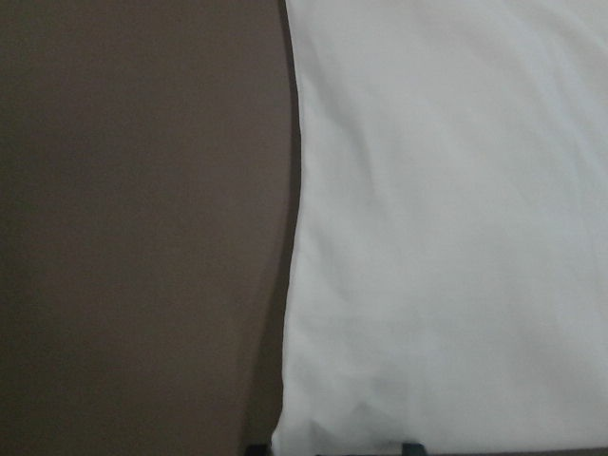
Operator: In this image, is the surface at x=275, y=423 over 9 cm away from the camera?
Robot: yes
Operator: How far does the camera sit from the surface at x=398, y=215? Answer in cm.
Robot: 19.0 cm
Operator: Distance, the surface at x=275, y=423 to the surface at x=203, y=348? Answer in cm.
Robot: 3.8 cm
